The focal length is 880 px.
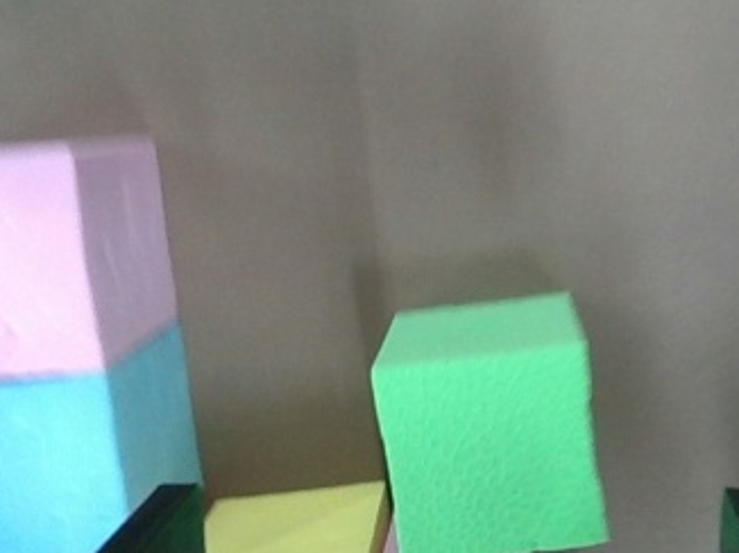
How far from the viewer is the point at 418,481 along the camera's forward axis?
0.811ft

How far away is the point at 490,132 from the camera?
0.936 feet

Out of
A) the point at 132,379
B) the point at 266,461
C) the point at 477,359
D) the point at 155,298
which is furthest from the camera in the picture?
the point at 266,461

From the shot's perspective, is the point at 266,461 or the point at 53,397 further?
the point at 266,461

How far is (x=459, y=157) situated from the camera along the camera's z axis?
0.288 metres

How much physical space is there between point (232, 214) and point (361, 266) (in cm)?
4.6

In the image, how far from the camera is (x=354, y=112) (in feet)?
0.951

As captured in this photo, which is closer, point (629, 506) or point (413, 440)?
point (413, 440)

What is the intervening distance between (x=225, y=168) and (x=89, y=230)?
58 mm

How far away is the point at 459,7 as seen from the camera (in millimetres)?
278

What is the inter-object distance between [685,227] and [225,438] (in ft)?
0.568

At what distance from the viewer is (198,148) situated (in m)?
0.299

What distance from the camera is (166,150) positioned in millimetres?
301

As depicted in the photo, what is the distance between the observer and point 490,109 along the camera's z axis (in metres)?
0.284

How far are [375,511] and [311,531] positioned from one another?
21 mm

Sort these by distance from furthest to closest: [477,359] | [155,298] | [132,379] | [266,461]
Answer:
1. [266,461]
2. [155,298]
3. [132,379]
4. [477,359]

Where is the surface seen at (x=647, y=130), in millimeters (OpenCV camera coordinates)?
(91, -48, 278)

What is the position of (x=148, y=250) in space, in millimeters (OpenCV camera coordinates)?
(-68, -9, 293)

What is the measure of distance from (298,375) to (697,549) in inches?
6.05

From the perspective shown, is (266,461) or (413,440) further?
(266,461)

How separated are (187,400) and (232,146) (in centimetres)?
8.8

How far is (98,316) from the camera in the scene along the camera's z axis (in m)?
0.257

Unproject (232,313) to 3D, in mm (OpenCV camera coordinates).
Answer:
(-45, 12, 310)
